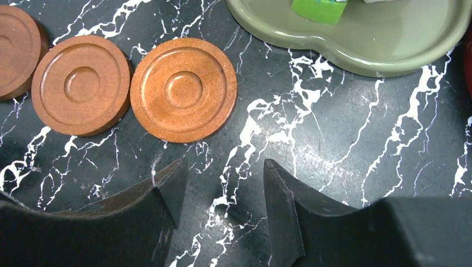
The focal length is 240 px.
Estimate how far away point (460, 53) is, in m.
0.236
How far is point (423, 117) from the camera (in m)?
0.231
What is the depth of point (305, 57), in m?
0.248
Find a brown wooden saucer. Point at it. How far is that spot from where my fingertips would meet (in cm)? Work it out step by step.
Where the fingertips would meet: at (223, 164), depth ≈ 14.9 cm
Brown wooden saucer: at (80, 80), depth ≈ 25.6 cm
Forward = object depth − fingertip depth = 25.6 − 14.9 = 10.7 cm
Right of the fingertips ≈ -15.9 cm
Down from the fingertips ≈ -7.7 cm
Total distance = √(forward² + right² + down²) = √(10.7² + (-15.9)² + (-7.7)²) = 20.7 cm
